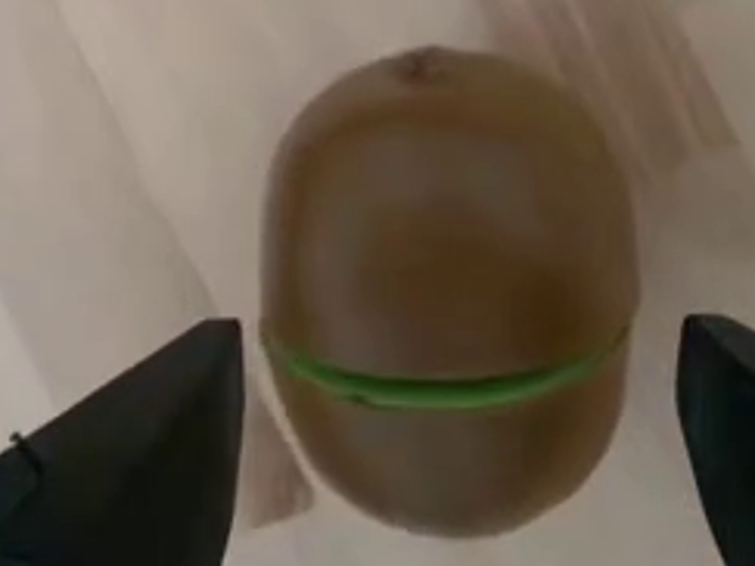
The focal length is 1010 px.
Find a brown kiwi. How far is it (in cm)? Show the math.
Pixel: (452, 272)
Endpoints: (444, 533), (457, 54)
Span in the image = √((457 - 444)² + (533 - 54)²) = 479 px
Actual span ≈ 6.0 cm
Distance = focal length × actual span / span in the image = 1010 × 6.0 / 479 = 12.7 cm
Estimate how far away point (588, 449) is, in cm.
12.7
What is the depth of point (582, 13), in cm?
14.8
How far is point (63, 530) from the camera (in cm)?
6.2
